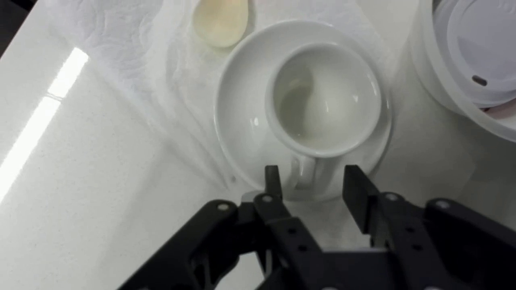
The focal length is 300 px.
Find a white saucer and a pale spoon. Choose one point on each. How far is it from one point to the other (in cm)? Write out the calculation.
White saucer: pixel (242, 117), depth ≈ 19.3 cm
Pale spoon: pixel (221, 21), depth ≈ 19.9 cm
Gap in the image plane ≈ 6.6 cm
Depth gap = 19.9 - 19.3 = 0.6 cm
Straight-line distance = √(gap in the image plane² + depth gap²) = √(6.6² + 0.6²) = 6.6 cm
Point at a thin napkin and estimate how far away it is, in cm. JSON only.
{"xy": [121, 52], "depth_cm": 19.5}
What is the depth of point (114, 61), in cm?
19.4
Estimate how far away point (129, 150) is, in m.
0.20
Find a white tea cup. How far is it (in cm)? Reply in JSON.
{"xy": [328, 108], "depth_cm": 20.3}
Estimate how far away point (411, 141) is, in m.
0.22
